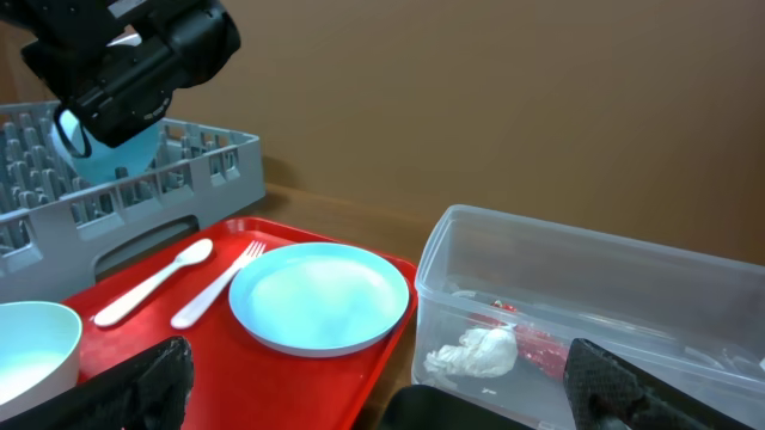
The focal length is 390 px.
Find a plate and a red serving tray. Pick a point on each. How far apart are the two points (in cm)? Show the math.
Plate: pixel (319, 294), depth ≈ 41.9 cm
Red serving tray: pixel (264, 388), depth ≈ 30.5 cm
Difference across the image ≈ 5.8 cm
Depth difference = 41.9 - 30.5 = 11.4 cm
Distance = √(difference across the image² + depth difference²) = √(5.8² + 11.4²) = 12.8 cm
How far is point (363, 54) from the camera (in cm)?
57.0
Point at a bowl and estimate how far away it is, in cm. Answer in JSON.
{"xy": [41, 333], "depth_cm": 30.0}
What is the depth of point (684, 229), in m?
0.51
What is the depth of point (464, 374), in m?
0.30
